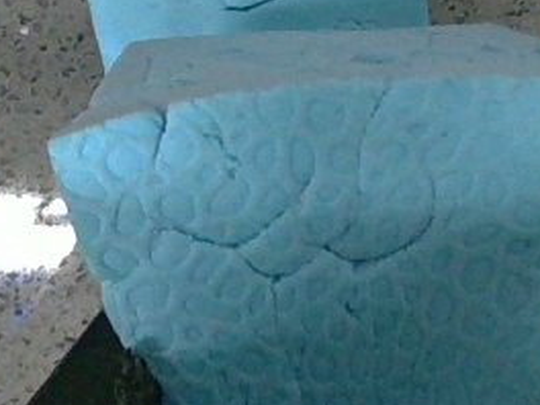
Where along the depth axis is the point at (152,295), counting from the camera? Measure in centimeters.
7.6 cm
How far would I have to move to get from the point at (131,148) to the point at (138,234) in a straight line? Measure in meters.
0.008 m
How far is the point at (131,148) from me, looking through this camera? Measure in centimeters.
7.1 cm
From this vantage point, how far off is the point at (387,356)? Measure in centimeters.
7.7 cm
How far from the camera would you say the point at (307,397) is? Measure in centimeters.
7.8 cm
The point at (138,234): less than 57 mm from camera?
no
